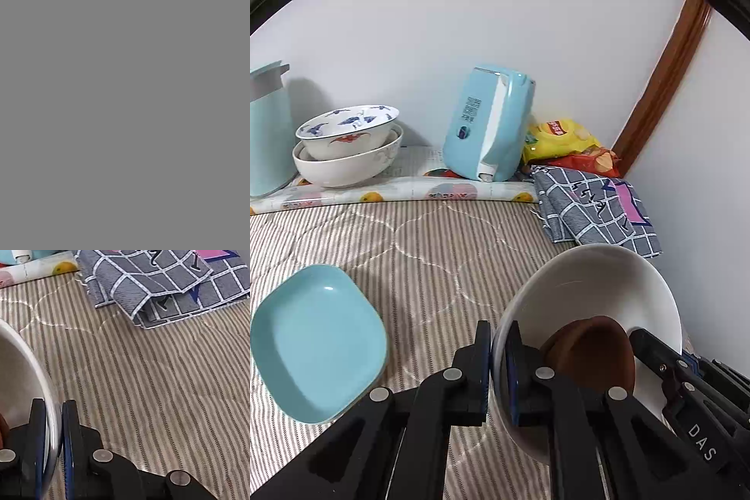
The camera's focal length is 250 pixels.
1. At what distance from the camera does the point at (108, 377) appear?
[A] 544 millimeters
[B] 290 millimeters
[C] 1023 millimeters
[D] 1922 millimeters
[B] 290 millimeters
2. The point at (37, 332) — depth?
[A] 315 millimeters
[B] 193 millimeters
[A] 315 millimeters
3. Of the point at (108, 464) and the point at (97, 379), which one is farther from the camera?
[A] the point at (108, 464)
[B] the point at (97, 379)
[B] the point at (97, 379)
4. Depth estimate for the point at (239, 493), please.
[A] 634 millimeters
[B] 232 millimeters
[C] 383 millimeters
[D] 140 millimeters
[B] 232 millimeters
5. Is the point at (134, 258) farther from the camera than the point at (227, 397)?
[A] No
[B] Yes
[B] Yes
6. How far is the point at (37, 332) away from the point at (134, 258)?
[A] 175 millimeters
[B] 111 millimeters
[A] 175 millimeters
7. how far between the point at (227, 397) and the point at (108, 377)
[A] 255 millimeters
[B] 148 millimeters
[C] 439 millimeters
[D] 755 millimeters
[B] 148 millimeters
